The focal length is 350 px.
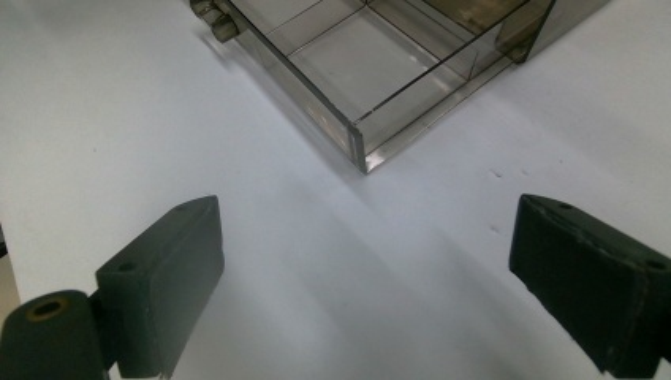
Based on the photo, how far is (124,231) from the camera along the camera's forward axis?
0.475 ft

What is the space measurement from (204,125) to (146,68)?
57mm

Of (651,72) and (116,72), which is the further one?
(116,72)

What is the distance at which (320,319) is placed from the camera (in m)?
0.12

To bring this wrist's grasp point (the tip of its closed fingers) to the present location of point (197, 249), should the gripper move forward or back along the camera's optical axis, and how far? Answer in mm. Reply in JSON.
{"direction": "back", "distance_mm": 32}

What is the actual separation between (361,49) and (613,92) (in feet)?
0.38

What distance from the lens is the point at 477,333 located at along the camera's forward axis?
0.377ft

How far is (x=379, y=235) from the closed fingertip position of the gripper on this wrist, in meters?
0.02

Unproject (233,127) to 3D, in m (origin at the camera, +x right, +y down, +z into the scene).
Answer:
(-0.048, -0.029, 0.162)

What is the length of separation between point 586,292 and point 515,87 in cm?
11.5

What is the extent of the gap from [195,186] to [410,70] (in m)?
0.11

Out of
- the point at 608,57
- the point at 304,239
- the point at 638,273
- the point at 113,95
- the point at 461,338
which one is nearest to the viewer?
the point at 638,273

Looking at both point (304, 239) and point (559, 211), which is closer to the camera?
point (559, 211)

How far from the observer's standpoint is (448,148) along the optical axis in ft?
0.48

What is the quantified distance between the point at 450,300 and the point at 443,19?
139 millimetres

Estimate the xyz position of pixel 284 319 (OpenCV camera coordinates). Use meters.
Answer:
(-0.018, 0.047, 0.123)

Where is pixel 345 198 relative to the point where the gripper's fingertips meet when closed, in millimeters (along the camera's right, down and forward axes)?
(-4, -3, 28)

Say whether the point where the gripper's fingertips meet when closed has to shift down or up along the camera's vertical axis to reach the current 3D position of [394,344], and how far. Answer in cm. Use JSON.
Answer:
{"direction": "down", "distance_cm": 4.6}

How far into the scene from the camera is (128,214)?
0.15m

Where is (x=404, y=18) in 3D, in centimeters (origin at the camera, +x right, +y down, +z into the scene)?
(3.6, -9.0, 18.0)

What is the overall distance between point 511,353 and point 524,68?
4.84 inches

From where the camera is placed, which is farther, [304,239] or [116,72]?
[116,72]

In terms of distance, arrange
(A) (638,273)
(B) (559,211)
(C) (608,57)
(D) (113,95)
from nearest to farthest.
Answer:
1. (A) (638,273)
2. (B) (559,211)
3. (C) (608,57)
4. (D) (113,95)

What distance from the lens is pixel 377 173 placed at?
14.4 cm

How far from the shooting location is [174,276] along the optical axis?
7.0 cm

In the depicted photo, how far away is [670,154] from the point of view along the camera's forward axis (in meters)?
0.13

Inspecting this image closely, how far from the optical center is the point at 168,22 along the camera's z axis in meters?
0.20
